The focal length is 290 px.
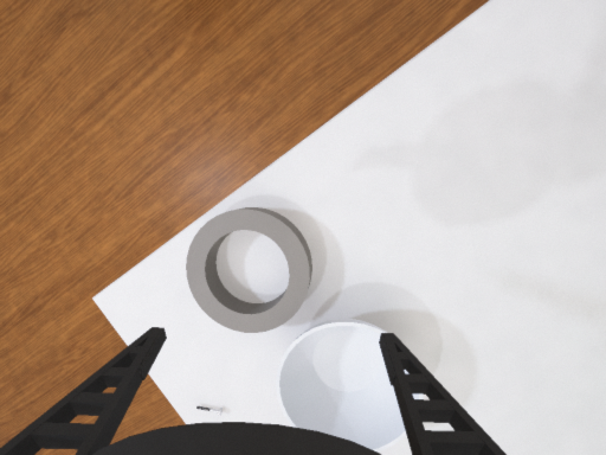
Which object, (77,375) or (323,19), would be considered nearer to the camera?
(323,19)

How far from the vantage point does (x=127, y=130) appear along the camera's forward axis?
1.261 metres

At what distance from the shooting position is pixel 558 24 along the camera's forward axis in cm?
21.6

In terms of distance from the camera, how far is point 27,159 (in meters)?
1.339

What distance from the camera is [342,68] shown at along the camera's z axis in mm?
1119

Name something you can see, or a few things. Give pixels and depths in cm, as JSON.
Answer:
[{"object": "bolt", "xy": [213, 410], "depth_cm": 29.5}, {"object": "bowl", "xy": [341, 384], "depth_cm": 27.5}]

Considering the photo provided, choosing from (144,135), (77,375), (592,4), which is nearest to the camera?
(592,4)

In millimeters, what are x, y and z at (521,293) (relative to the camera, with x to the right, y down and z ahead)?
(189, 57, 247)

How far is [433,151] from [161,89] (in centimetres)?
131.8

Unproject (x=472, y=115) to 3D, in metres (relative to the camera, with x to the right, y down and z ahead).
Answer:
(0.138, -0.091, 0.232)

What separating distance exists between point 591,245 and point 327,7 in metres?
1.223

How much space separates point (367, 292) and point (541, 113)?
0.201 metres

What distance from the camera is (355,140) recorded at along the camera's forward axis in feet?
0.807

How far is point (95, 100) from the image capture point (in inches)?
49.57

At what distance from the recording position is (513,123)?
9.04 inches

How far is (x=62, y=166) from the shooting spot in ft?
4.341

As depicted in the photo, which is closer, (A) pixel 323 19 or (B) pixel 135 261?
(A) pixel 323 19

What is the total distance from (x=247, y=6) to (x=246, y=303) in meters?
1.285
